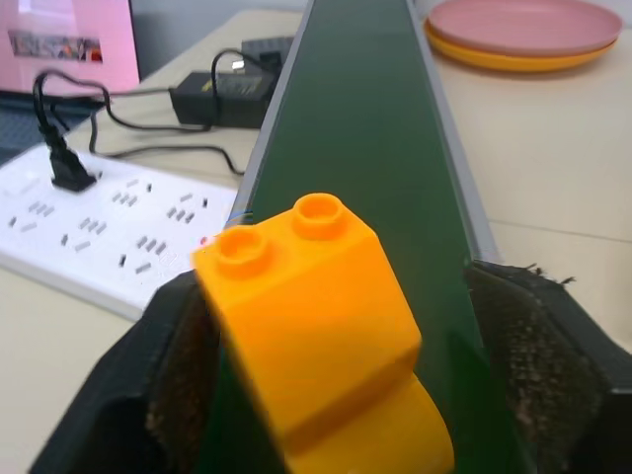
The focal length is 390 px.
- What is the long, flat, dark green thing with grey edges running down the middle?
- It looks like a conveyor belt.
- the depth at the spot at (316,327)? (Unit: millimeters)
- 75 mm.
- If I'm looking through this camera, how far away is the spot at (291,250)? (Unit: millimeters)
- 81 mm.
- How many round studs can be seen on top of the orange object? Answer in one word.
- Two
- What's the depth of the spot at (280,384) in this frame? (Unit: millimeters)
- 71 mm.
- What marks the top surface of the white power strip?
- It has groups of small dark slots for plugs.
